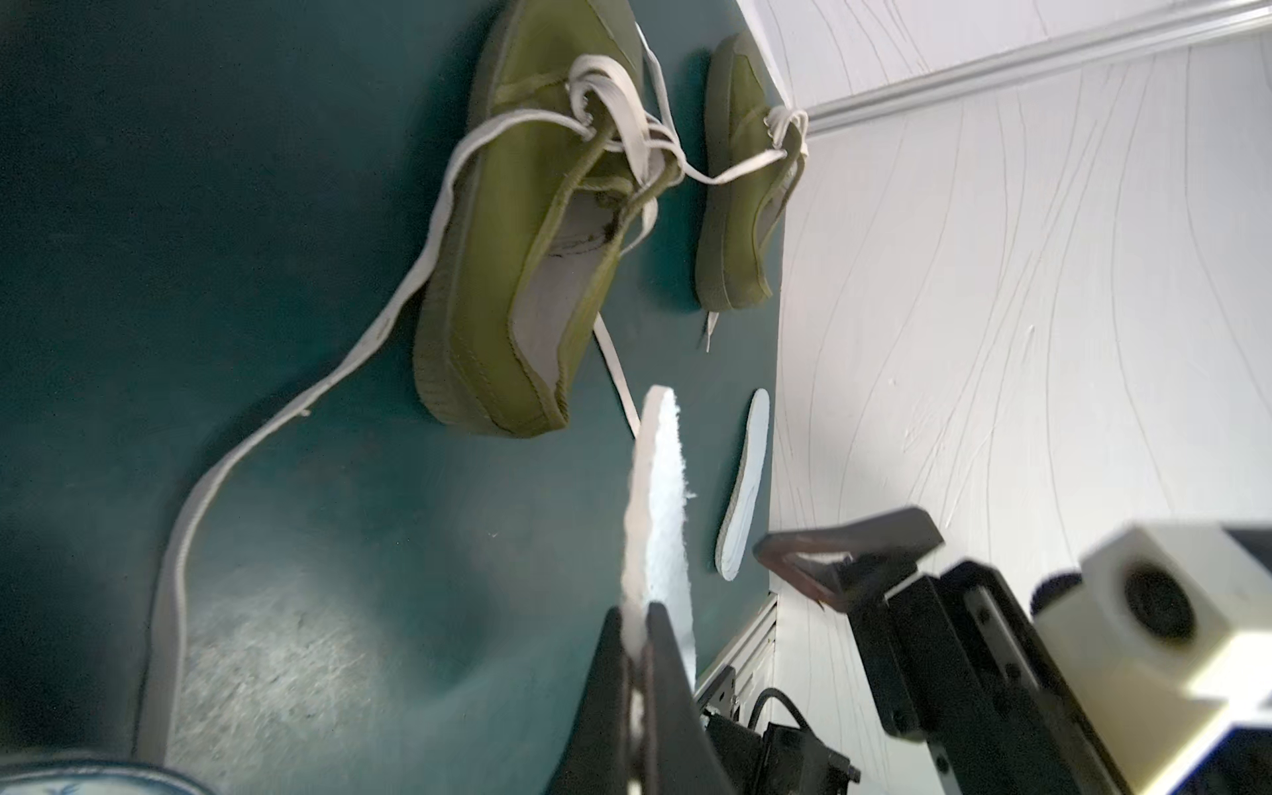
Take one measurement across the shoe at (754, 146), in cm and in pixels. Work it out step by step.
Real size ~ 25.2 cm
Opposite edges: (746, 306), (760, 55)
Size in the image = sqrt((760 - 746)**2 + (306 - 55)**2) = 251 px
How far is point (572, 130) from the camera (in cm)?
20.5
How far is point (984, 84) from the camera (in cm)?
58.1
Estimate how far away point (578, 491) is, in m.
0.302
